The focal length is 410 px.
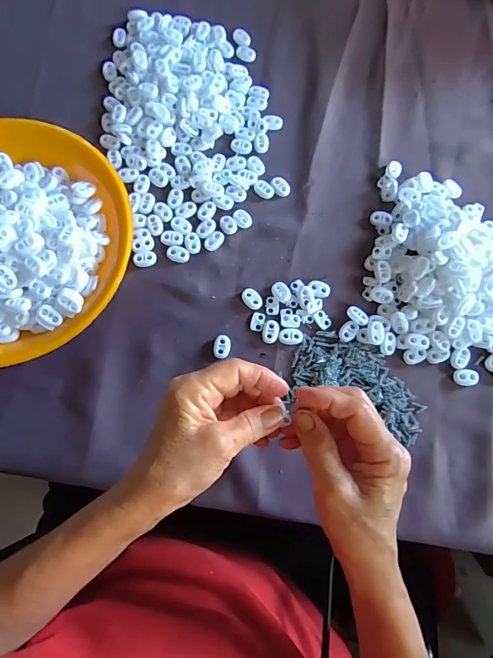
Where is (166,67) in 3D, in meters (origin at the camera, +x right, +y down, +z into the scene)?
(-0.087, -0.282, 0.463)

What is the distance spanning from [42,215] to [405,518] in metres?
0.428

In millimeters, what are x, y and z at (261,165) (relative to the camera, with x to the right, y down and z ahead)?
(15, -172, 450)

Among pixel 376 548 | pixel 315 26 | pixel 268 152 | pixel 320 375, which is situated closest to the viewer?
pixel 376 548

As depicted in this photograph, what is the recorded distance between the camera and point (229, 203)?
17.13 inches

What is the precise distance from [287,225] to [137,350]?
19.7 centimetres

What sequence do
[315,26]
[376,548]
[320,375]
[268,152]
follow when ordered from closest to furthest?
[376,548] → [320,375] → [268,152] → [315,26]

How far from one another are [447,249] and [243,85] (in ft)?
0.926

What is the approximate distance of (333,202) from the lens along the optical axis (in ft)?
1.451

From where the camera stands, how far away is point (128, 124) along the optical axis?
1.476ft

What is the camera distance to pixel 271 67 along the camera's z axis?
48.9cm

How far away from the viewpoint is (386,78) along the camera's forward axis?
49.4cm

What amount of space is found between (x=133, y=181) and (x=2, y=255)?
0.497 feet

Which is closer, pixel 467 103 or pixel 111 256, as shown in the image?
pixel 111 256

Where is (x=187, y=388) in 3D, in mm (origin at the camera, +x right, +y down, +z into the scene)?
(-37, 38, 255)

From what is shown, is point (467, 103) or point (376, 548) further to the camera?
point (467, 103)

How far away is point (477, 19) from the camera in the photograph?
0.525 metres

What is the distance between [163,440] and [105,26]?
498 millimetres

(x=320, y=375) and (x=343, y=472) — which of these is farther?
(x=320, y=375)

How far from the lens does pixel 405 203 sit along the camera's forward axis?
17.08 inches

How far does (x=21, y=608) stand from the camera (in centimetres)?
23.9

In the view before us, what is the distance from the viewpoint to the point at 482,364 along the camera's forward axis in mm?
401
